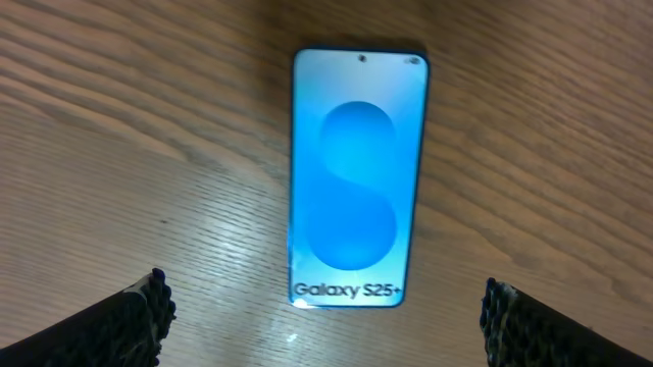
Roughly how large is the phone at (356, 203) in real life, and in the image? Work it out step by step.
True size ≈ 15.4 cm
Endpoints: (354, 306), (361, 50)
Size in the image = sqrt((361 - 354)^2 + (306 - 50)^2) = 256 px
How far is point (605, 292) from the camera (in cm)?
23.5
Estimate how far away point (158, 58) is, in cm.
17.7
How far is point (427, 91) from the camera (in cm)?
18.2
